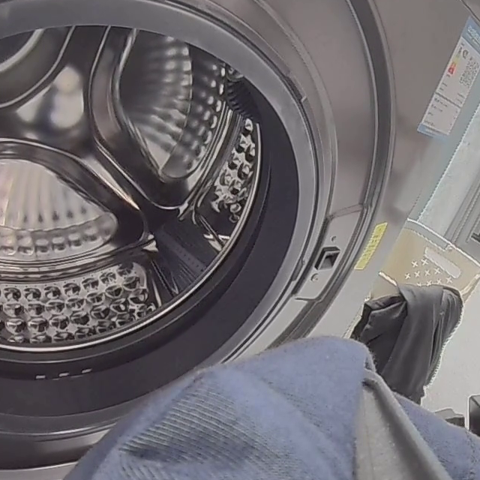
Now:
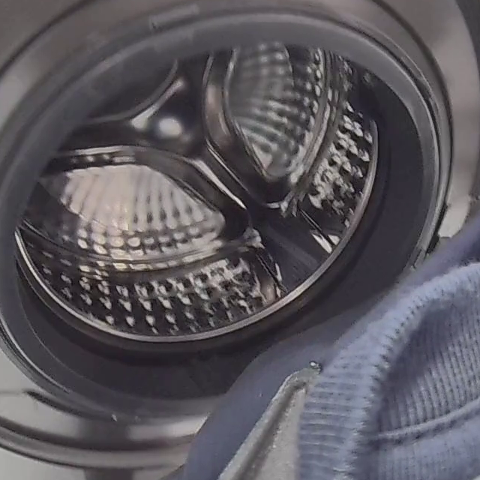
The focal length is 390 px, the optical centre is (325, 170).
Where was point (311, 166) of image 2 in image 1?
[211, 168]
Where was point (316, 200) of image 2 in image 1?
[215, 204]
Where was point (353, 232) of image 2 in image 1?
[233, 244]
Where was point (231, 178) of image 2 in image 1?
[123, 178]
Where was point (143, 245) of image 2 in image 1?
[30, 246]
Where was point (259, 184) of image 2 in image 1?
[155, 185]
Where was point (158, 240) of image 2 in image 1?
[46, 241]
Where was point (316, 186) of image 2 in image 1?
[216, 190]
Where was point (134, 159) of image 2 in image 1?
[17, 153]
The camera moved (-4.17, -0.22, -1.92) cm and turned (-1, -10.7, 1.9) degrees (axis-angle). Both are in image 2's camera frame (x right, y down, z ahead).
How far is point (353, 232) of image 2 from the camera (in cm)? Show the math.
Same point in image 1: (233, 244)
Lens distortion: small
With the camera's turn undone = (233, 244) rotated by (1, 10.7, -1.9) degrees = (310, 237)
Parallax in x = 310 - 353 = -43 px
Pixels from centre = 310 - 325 = -15 px
Depth = (focal length * move right - pixels from centre * move ahead) / parallax = (390 * (-4.17) - (-15) * (-1.92)) / (-43) = (-1626.3 - 28.8) / (-43) = -1655.1 / (-43) = 38.5 cm
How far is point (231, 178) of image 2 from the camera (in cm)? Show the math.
Same point in image 1: (123, 178)
Lens distortion: too large to triangulate
Estimated depth: about 55.8 cm
